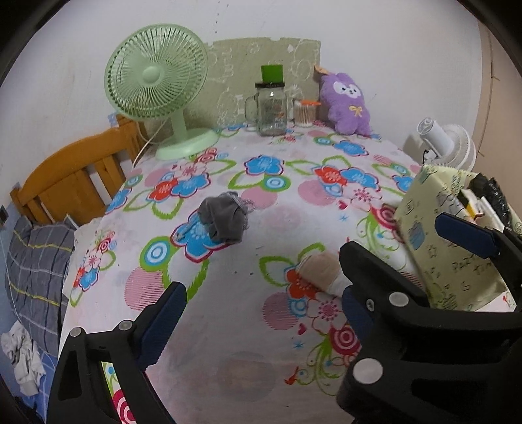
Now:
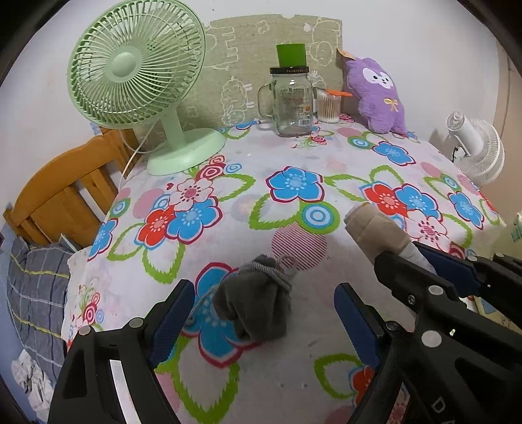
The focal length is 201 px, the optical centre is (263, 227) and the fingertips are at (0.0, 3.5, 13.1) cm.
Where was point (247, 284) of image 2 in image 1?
[218, 199]
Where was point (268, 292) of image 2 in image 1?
[230, 206]
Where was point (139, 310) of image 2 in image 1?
[145, 237]
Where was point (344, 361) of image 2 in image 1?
[281, 261]
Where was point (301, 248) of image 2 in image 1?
[259, 199]
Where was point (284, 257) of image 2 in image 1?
[246, 201]
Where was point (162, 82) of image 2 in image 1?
[175, 90]
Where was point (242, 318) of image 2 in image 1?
[213, 214]
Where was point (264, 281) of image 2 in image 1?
[229, 200]
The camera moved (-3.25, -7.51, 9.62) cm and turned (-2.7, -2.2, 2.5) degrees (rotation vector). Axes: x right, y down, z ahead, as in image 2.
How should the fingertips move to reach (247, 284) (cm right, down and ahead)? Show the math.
In image 1: (218, 199)
Lens distortion: small
With the camera's turn undone = (218, 199) rotated by (2.7, 2.2, -2.5) degrees = (224, 191)
Shift in y = 191 − 284 = -93 px
Pixels from centre = 191 − 227 = -36 px
Depth = (focal length × move down − pixels from centre × move ahead) ÷ shift = (201 × (-7.51) − (-36) × 9.62) ÷ (-93) = (-1509.51 − (-346.32)) ÷ (-93) = -1163.19 ÷ (-93) = 12.5 cm
Right of the camera = (x − centre x) × depth ÷ focal length = (247 − 263) × 12.5 ÷ 201 = -1.0 cm
Down from the camera = (y − centre y) × depth ÷ focal length = (284 − 227) × 12.5 ÷ 201 = 3.5 cm
From the fingertips = (right, down, depth) − fingertips = (-1.0, 3.5, 12.5) − (0.0, 3.5, 13.1) = (-1.0, 0.0, -0.6) cm
Between the fingers? yes
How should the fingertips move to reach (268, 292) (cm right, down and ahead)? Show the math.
In image 1: (230, 206)
Lens distortion: small
With the camera's turn undone = (230, 206) rotated by (2.7, 2.2, -2.5) degrees = (237, 198)
Shift in y = 198 − 292 = -94 px
Pixels from centre = 198 − 227 = -29 px
Depth = (focal length × move down − pixels from centre × move ahead) ÷ shift = (201 × (-7.51) − (-29) × 9.62) ÷ (-94) = (-1509.51 − (-278.98)) ÷ (-94) = -1230.53 ÷ (-94) = 13.1 cm
Right of the camera ≈ 0.3 cm
Down from the camera ≈ 4.4 cm
From the fingertips = (right, down, depth) − fingertips = (0.3, 4.4, 13.1) − (0.0, 3.5, 13.1) = (0.3, 0.9, 0.0) cm
Between the fingers? yes
